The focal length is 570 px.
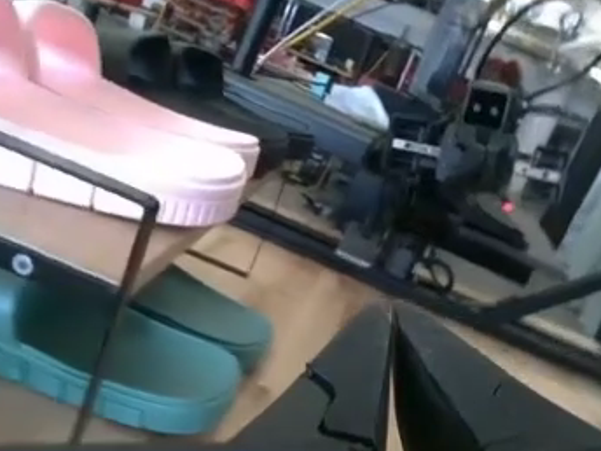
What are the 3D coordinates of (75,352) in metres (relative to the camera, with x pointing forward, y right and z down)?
(0.245, -0.095, 0.054)

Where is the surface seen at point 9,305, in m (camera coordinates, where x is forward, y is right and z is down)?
(0.246, -0.122, 0.034)

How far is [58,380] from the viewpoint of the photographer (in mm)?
241

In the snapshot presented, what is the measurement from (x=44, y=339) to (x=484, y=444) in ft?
0.75

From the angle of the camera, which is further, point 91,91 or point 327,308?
point 327,308

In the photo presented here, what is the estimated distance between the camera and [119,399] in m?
0.23

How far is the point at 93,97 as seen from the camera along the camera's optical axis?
10.42 inches

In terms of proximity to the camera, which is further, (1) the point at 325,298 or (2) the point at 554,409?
(1) the point at 325,298

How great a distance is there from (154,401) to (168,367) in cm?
1.9

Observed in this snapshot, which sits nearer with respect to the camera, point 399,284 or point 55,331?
point 55,331

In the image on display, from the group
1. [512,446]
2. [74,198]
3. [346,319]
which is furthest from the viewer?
[346,319]

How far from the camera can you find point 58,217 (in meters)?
0.19

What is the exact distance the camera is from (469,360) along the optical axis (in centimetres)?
7.7

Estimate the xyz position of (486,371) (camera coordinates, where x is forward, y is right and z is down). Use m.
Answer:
(0.074, 0.025, 0.020)

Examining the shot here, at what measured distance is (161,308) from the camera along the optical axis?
0.935ft

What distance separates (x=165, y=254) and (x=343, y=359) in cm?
12.7

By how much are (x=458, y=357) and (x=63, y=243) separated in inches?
5.36

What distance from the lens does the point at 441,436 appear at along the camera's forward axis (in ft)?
0.23

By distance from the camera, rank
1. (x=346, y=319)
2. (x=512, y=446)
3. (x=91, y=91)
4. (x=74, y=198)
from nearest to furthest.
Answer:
(x=512, y=446)
(x=74, y=198)
(x=91, y=91)
(x=346, y=319)

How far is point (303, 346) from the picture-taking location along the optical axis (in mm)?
435

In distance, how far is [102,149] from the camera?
0.650 feet

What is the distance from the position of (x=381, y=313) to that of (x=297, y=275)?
17.65 inches

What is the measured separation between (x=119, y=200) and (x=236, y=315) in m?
0.12
